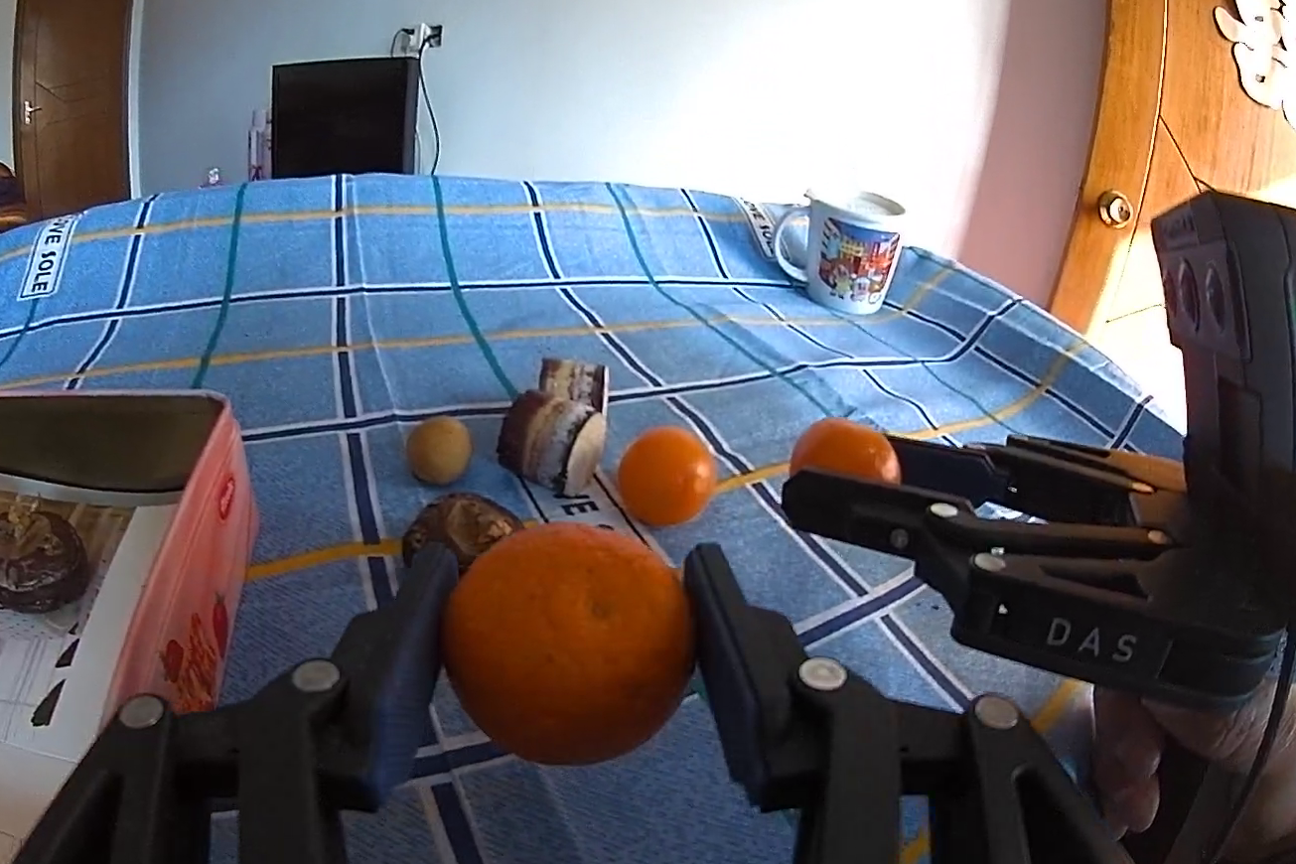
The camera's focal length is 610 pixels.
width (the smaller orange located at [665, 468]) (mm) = 35
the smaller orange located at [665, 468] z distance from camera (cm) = 20.7
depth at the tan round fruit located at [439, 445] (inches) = 8.6
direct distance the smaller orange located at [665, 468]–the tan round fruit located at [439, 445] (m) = 0.081
